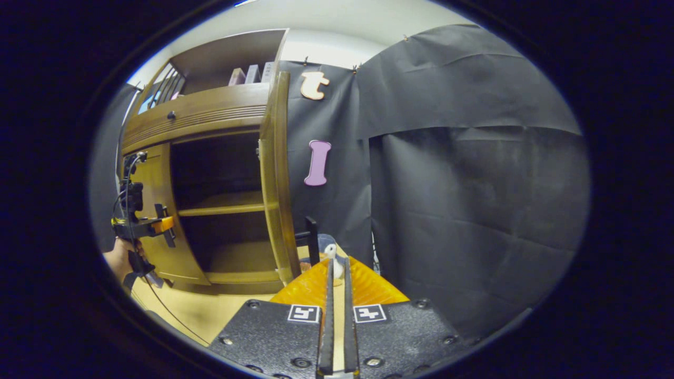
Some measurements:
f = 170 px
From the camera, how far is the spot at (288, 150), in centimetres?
95.4
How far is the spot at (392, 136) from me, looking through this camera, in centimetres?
74.3
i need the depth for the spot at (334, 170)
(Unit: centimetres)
109.3
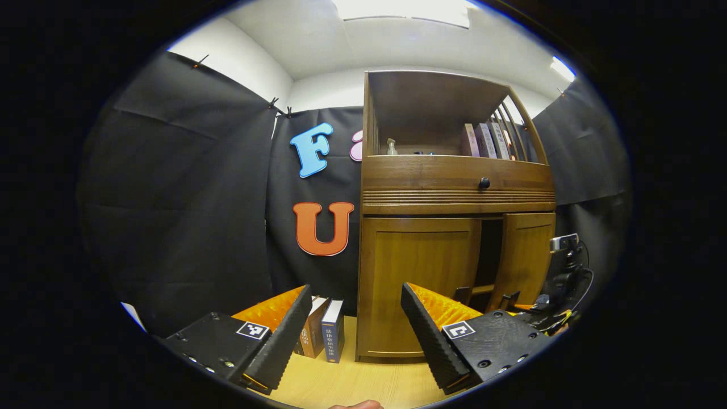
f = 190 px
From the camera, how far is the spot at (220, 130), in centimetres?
54.6
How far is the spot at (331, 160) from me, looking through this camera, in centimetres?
88.7
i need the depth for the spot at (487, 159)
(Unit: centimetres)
35.4
